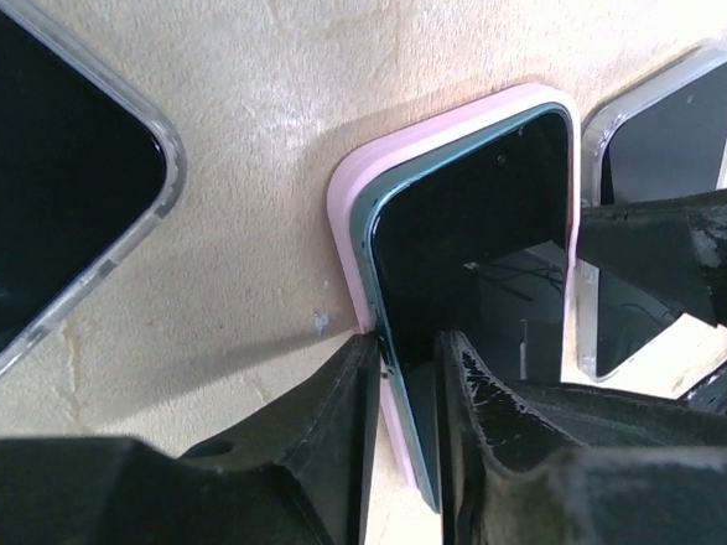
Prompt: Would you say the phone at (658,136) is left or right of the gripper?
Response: right

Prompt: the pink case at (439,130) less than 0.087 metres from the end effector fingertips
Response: yes

